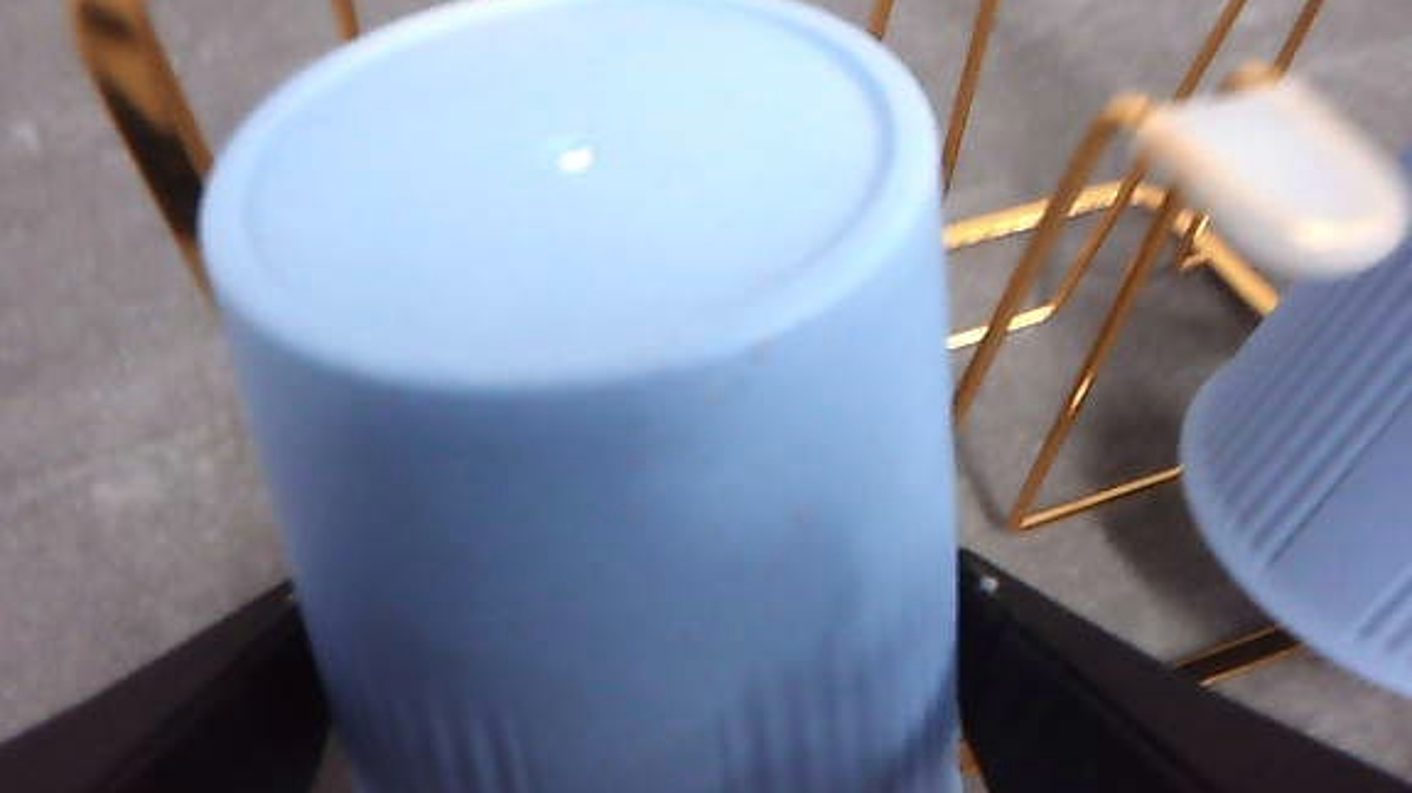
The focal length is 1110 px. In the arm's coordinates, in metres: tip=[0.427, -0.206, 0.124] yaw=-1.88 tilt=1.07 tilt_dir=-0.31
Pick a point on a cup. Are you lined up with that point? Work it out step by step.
Cup: at (590, 440)
Spot straight below the gripper: (643, 592)
Gap right in the picture ≈ -0.003 m
Gap up in the picture ≈ -0.023 m, ignoring height (the point only appears above the landing spot because of the viewpoint)
Picture right, in the arm's axes = (cos(yaw), sin(yaw)) = (cos(-1.88), sin(-1.88)) = (-0.304, -0.953)
Picture up, in the arm's axes = (-sin(yaw), cos(yaw)) = (0.953, -0.304)
Move = gap right × picture right + gap up × picture up = -0.003 × (-0.304, -0.953) + (-0.023) × (0.953, -0.304) = (-0.021, 0.010) m
New position = tip + move = (0.427, -0.206) + (-0.021, 0.010) = (0.406, -0.196) m
Distance to move = √((-0.021)² + 0.010²) = 0.023 m
Lined up (within 0.02 m)? 0.023 ≥ 0.02, so no
